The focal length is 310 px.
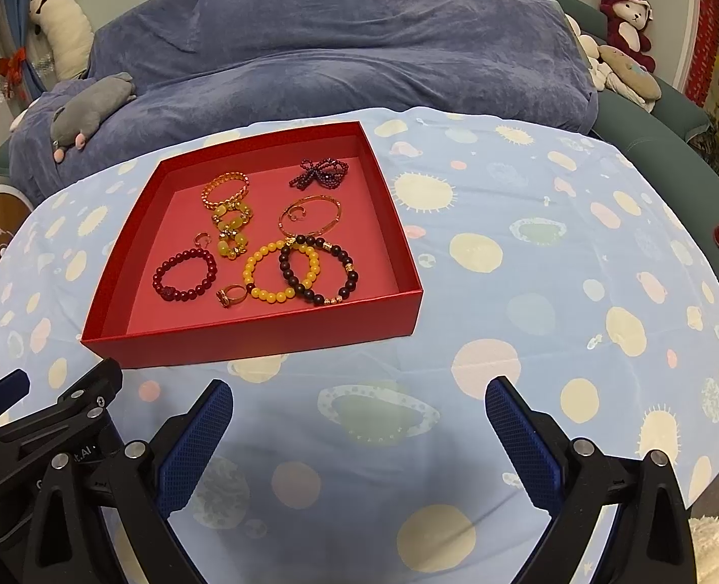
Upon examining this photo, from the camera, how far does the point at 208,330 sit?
0.545 feet

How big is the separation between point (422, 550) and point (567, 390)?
14.5 cm

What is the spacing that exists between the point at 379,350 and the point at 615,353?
19.7 centimetres

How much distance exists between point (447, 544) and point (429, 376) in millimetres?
109

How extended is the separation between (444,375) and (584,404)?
11.0cm

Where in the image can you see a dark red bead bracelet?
(186,275)

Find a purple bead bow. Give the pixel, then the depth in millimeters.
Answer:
(319, 172), 319 millimeters

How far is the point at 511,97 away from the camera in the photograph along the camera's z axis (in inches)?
29.65

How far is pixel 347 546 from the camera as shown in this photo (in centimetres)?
13.3

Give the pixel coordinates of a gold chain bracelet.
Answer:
[224, 191]

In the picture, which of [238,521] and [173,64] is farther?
[173,64]

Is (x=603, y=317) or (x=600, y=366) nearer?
(x=600, y=366)

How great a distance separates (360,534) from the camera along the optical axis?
138mm

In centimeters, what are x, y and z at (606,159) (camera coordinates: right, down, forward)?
(42.6, -23.1, 37.8)

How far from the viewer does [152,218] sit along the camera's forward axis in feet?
0.91

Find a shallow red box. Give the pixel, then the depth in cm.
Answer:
(256, 333), 17.7 cm

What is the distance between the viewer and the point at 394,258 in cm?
23.2

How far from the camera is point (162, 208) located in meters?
0.30

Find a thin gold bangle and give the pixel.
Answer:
(310, 216)

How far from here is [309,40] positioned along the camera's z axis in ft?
2.88

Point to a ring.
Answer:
(230, 295)

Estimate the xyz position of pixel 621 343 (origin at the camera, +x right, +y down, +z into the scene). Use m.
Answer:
(0.222, 0.043, 0.194)

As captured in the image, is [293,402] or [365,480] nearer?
[365,480]
